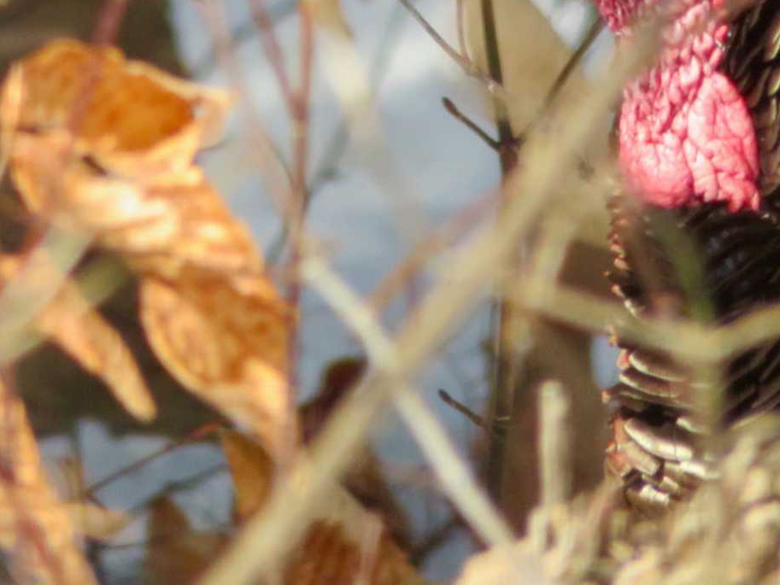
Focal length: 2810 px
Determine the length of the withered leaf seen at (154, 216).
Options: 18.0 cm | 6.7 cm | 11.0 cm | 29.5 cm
11.0 cm
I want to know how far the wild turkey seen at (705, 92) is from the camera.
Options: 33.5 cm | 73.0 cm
73.0 cm
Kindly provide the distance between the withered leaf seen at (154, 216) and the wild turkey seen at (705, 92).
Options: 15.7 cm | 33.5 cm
15.7 cm
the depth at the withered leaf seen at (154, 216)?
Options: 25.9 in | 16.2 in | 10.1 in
25.9 in
